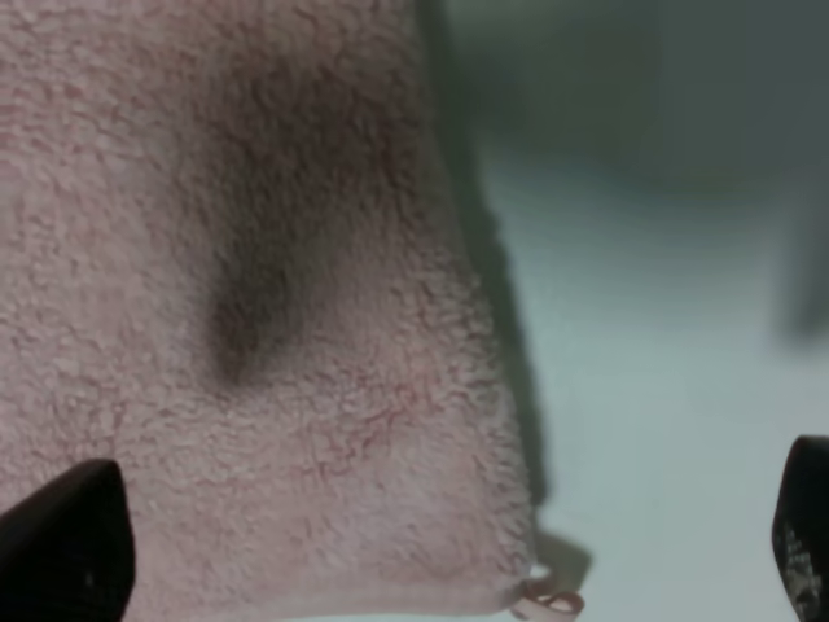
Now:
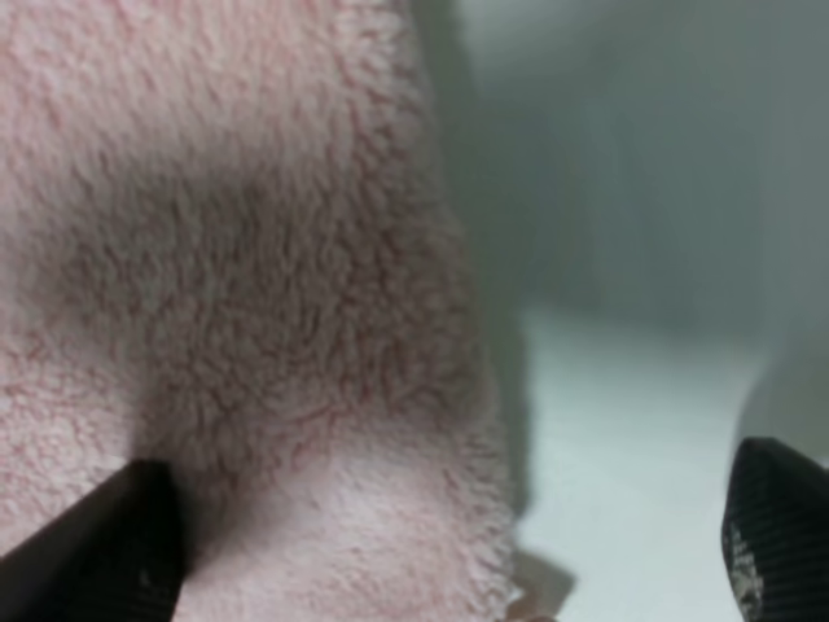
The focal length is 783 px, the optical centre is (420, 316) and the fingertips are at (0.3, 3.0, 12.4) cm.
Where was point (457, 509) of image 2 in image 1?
[485, 487]
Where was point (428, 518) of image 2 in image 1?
[464, 495]
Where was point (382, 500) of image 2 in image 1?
[430, 483]
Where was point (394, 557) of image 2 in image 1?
[441, 530]
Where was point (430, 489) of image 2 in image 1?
[465, 471]
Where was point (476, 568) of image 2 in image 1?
[502, 534]
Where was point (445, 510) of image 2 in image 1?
[476, 488]
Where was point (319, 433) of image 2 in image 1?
[382, 429]
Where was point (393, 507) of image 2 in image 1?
[438, 488]
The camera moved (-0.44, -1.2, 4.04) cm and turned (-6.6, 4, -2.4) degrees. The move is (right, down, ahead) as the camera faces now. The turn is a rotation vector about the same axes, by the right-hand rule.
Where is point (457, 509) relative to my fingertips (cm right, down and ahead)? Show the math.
In image 1: (485, 487)
Lens distortion: small
Corrected for the turn = (485, 487) rotated by (6.6, -4, 2.4) degrees = (424, 395)
Parallax in y = 395 − 509 = -114 px
Pixels from centre = 395 − 316 = 79 px
Depth = (focal length × move down − pixels from centre × move ahead) / parallax = (783 × (-1.2) − 79 × 4.04) / (-114) = (-939.6 − 319.16) / (-114) = -1258.76 / (-114) = 11.0 cm
Right of the camera = (x − centre x) × depth / focal length = (457 − 420) × 11.0 / 783 = 0.5 cm
Down from the camera = (y − centre y) × depth / focal length = (509 − 316) × 11.0 / 783 = 2.7 cm
From the fingertips = (right, down, depth) − fingertips = (0.5, 2.7, 11.0) − (0.3, 3.0, 12.4) = (0.2, -0.3, -1.4) cm
Between the fingers? yes
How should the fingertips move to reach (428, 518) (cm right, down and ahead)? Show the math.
In image 1: (464, 495)
Lens distortion: small
Corrected for the turn = (464, 495) rotated by (6.6, -4, 2.4) degrees = (403, 402)
Parallax in y = 402 − 518 = -116 px
Pixels from centre = 402 − 316 = 86 px
Depth = (focal length × move down − pixels from centre × move ahead) / parallax = (783 × (-1.2) − 86 × 4.04) / (-116) = (-939.6 − 347.44) / (-116) = -1287.04 / (-116) = 11.1 cm
Right of the camera = (x − centre x) × depth / focal length = (428 − 420) × 11.1 / 783 = 0.1 cm
Down from the camera = (y − centre y) × depth / focal length = (518 − 316) × 11.1 / 783 = 2.9 cm
From the fingertips = (right, down, depth) − fingertips = (0.1, 2.9, 11.1) − (0.3, 3.0, 12.4) = (-0.2, -0.1, -1.3) cm
Between the fingers? yes
